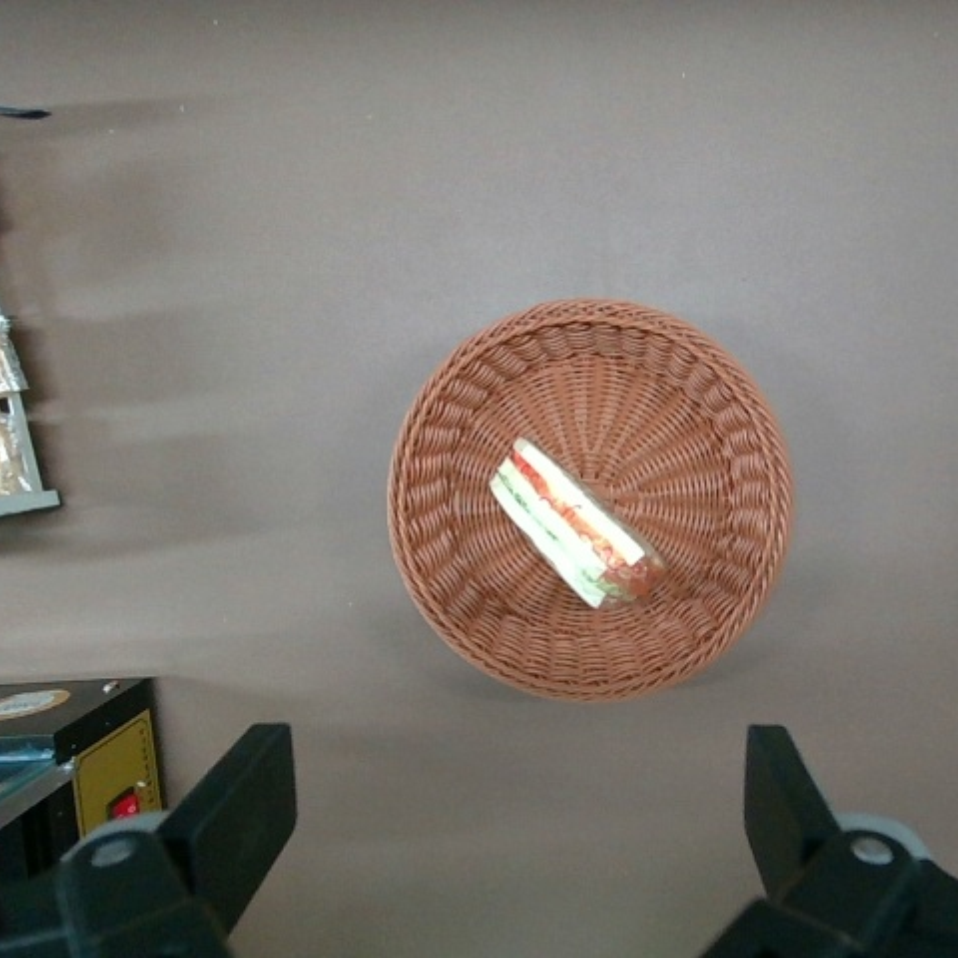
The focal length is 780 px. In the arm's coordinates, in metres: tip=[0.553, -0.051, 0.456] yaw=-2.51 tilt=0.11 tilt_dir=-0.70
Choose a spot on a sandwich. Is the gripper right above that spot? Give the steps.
Sandwich: pixel (579, 523)
Going straight down, the gripper lands at: (576, 533)
Error right in the picture ≈ 0.003 m
Error up in the picture ≈ 0.006 m
Picture right, in the arm's axes = (cos(yaw), sin(yaw)) = (cos(-2.51), sin(-2.51)) = (-0.807, -0.590)
Picture up, in the arm's axes = (-sin(yaw), cos(yaw)) = (0.590, -0.807)
Move = error right × picture right + error up × picture up = 0.003 × (-0.807, -0.590) + 0.006 × (0.590, -0.807) = (0.001, -0.007) m
Target = tip + move = (0.553, -0.051) + (0.001, -0.007) = (0.554, -0.058) m
Length of the move = √(0.001² + (-0.007)²) = 0.007 m
Lined up (within 0.02 m)? 0.007 < 0.02, so yes
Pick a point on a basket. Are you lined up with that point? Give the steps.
Basket: pixel (460, 599)
Going straight down, the gripper lands at: (576, 533)
Error right in the picture ≈ -0.091 m
Error up in the picture ≈ -0.058 m
Picture right, in the arm's axes = (cos(yaw), sin(yaw)) = (cos(-2.51), sin(-2.51)) = (-0.807, -0.590)
Picture up, in the arm's axes = (-sin(yaw), cos(yaw)) = (0.590, -0.807)
Move = error right × picture right + error up × picture up = -0.091 × (-0.807, -0.590) + (-0.058) × (0.590, -0.807) = (0.039, 0.100) m
Target = tip + move = (0.553, -0.051) + (0.039, 0.100) = (0.592, 0.049) m
Length of the move = √(0.039² + 0.100²) = 0.107 m
Lined up (within 0.02 m)? 0.107 ≥ 0.02, so no
